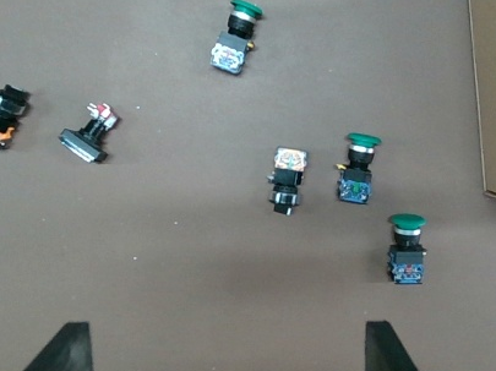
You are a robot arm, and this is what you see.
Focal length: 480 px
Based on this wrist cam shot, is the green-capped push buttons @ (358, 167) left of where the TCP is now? No.
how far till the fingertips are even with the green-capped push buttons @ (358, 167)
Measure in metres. About 0.389 m.
